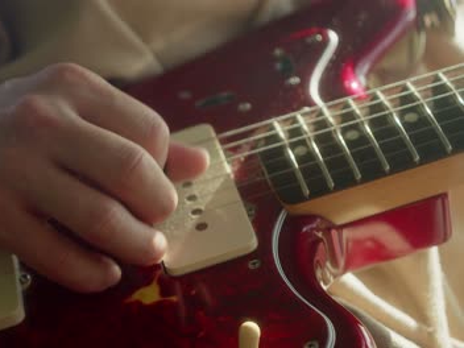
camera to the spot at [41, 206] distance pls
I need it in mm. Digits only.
703
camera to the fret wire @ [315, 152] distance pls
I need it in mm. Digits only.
774
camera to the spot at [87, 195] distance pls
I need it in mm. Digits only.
691
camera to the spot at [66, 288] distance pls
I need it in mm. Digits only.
729
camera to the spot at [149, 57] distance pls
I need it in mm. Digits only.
864
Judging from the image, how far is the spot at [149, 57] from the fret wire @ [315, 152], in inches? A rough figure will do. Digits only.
6
